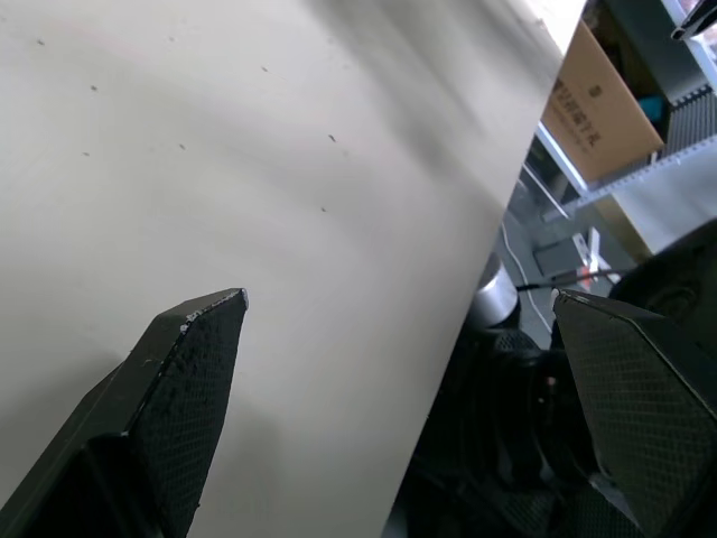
In this photo, of the spot at <304, 173> and the spot at <310, 383>, the more distant one is the spot at <304, 173>.
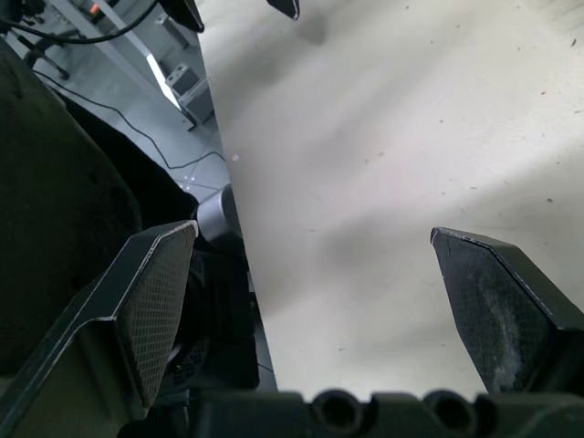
In this photo, of the spot at <406, 54> and the spot at <547, 150>, the more distant one is the spot at <406, 54>.
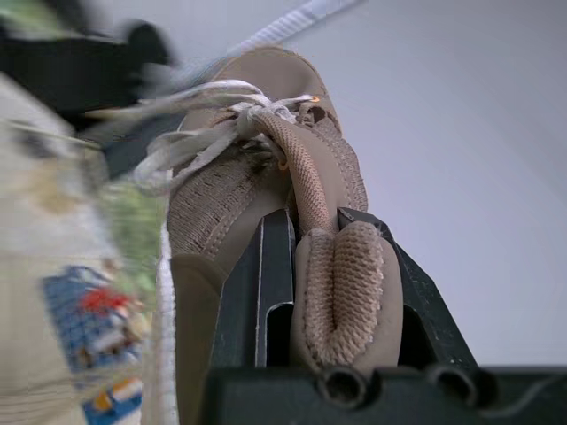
In this photo, of the spot at <187, 161> and the spot at <224, 218>, the more distant one is the spot at <187, 161>.
